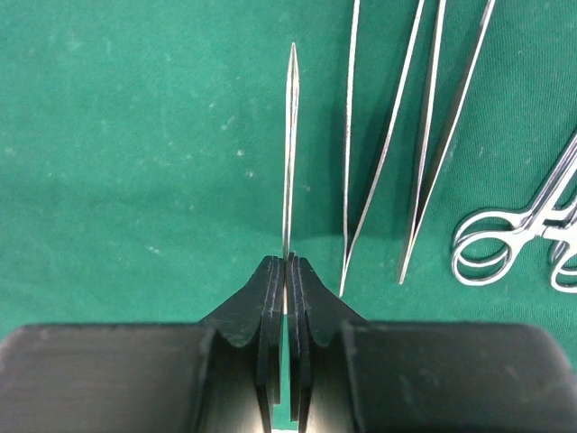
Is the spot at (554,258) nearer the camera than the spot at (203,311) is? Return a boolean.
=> true
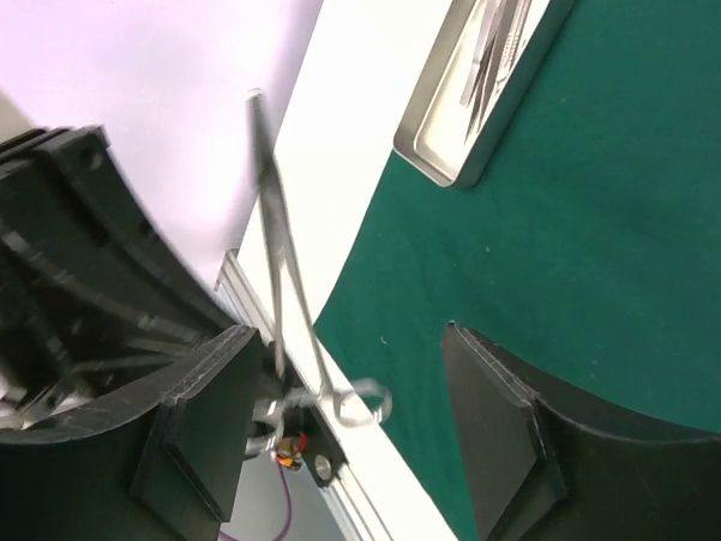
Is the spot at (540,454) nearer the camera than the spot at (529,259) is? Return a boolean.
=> true
